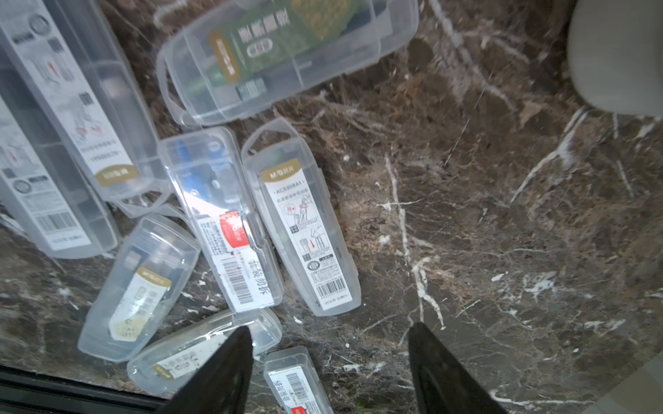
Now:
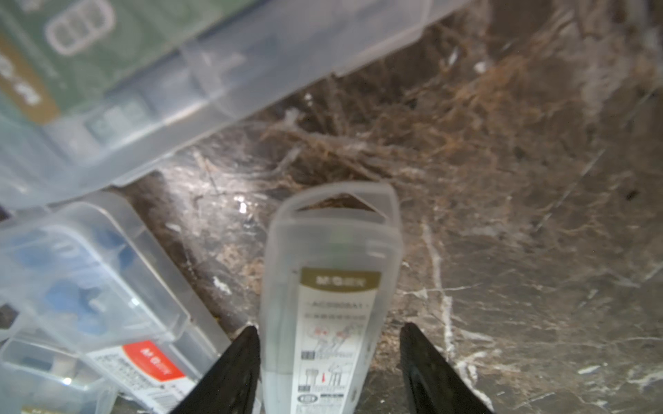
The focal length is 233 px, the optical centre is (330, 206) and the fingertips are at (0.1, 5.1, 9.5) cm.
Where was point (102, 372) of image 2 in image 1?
[200, 236]
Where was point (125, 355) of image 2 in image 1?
[218, 222]
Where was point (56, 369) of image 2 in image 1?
[165, 241]
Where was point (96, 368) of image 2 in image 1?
[198, 233]
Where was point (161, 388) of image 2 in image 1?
[231, 254]
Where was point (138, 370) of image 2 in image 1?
[222, 236]
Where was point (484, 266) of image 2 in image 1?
[421, 187]
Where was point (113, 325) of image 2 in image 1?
[219, 199]
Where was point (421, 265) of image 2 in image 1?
[386, 185]
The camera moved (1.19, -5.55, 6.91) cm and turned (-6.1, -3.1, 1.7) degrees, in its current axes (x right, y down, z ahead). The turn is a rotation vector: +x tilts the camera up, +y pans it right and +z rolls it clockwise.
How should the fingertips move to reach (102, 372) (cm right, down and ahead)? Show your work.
In image 1: (200, 236)
Lens distortion: small
With the camera's turn undone = (200, 236) rotated by (6.1, 3.1, -1.7) degrees = (218, 214)
Disparity in y = 214 - 372 = -158 px
Pixels from centre = 214 - 206 = 8 px
Depth = (focal length * move down - pixels from centre * move ahead) / disparity = (233 * (-5.55) - 8 * 6.91) / (-158) = (-1293.15 - 55.28) / (-158) = -1348.43 / (-158) = 8.5 cm
Right of the camera ~ -8.4 cm
Down from the camera ~ 5.7 cm
Offset = (right, down, depth) - fingertips = (-8.4, 5.7, 8.5) - (0.1, 5.1, 9.5) = (-8.5, 0.6, -1.0) cm
Would closing now pinch that exact spot? no
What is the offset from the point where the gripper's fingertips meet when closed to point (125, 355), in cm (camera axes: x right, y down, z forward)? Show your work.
In image 1: (218, 222)
Lens distortion: small
With the camera's turn undone = (218, 222) rotated by (6.1, 3.1, -1.7) degrees = (234, 200)
Disparity in y = 200 - 355 = -155 px
Pixels from centre = 200 - 206 = -6 px
Depth = (focal length * move down - pixels from centre * move ahead) / disparity = (233 * (-5.55) - (-6) * 6.91) / (-155) = (-1293.15 - (-41.46)) / (-155) = -1251.69 / (-155) = 8.1 cm
Right of the camera ~ -7.1 cm
Down from the camera ~ 4.8 cm
Offset = (right, down, depth) - fingertips = (-7.1, 4.8, 8.1) - (0.1, 5.1, 9.5) = (-7.2, -0.3, -1.4) cm
Would closing now pinch that exact spot? no
